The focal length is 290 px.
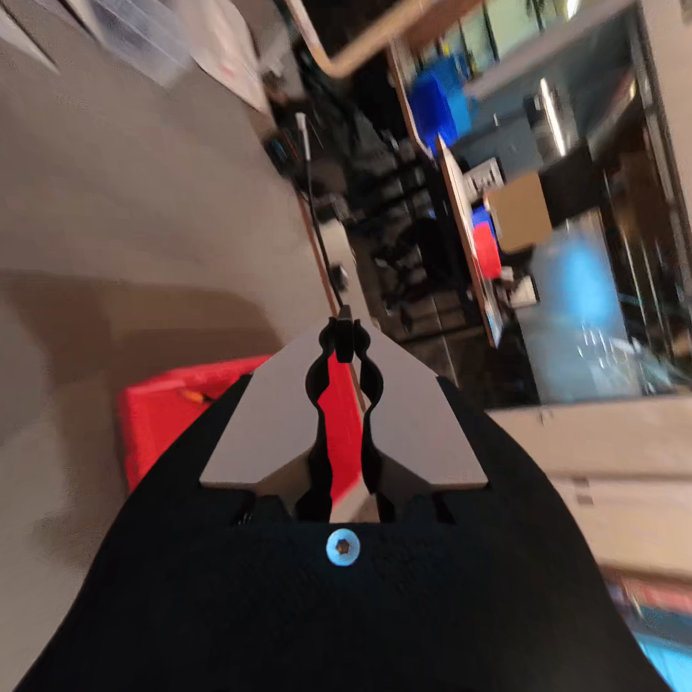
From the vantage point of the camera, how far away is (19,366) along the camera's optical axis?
251 millimetres

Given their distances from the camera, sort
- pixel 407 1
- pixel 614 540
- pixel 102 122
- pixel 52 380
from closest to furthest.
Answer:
pixel 52 380 < pixel 102 122 < pixel 407 1 < pixel 614 540

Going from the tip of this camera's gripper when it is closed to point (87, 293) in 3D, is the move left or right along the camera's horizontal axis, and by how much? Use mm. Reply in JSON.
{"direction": "left", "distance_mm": 268}

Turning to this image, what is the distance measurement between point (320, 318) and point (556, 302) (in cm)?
368.3

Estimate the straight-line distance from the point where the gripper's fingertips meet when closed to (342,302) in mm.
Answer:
564

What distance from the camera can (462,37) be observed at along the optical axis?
3.13 m

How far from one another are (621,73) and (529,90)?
77.0cm

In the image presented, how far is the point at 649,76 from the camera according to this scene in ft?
8.62

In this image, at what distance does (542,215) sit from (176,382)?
5.651 ft

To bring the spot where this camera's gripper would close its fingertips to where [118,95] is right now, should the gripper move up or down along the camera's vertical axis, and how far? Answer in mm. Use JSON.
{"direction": "up", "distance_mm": 305}

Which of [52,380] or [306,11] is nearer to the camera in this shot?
[52,380]

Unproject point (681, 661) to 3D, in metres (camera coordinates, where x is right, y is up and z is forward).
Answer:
(3.638, -3.423, 3.146)

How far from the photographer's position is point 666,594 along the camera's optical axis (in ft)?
7.40

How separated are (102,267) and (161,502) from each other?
0.36 m

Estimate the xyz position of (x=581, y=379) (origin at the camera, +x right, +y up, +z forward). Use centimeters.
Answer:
(273.8, -39.2, 337.5)

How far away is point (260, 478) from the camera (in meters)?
0.07

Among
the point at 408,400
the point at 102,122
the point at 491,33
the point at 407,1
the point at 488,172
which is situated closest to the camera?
the point at 408,400

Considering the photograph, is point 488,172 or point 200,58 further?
point 488,172

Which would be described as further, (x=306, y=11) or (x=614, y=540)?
(x=614, y=540)

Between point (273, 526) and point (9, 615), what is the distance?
0.34 meters

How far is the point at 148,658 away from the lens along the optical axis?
0.128ft

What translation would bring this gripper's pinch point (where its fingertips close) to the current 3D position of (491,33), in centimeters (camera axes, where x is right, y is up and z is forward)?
(154.7, 331.9, 294.1)

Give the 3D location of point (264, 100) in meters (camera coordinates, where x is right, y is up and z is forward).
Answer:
(-0.173, 0.519, 0.614)

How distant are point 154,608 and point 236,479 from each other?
2.4 cm

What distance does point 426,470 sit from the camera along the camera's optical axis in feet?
0.22

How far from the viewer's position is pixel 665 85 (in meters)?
2.54

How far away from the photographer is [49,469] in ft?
0.83
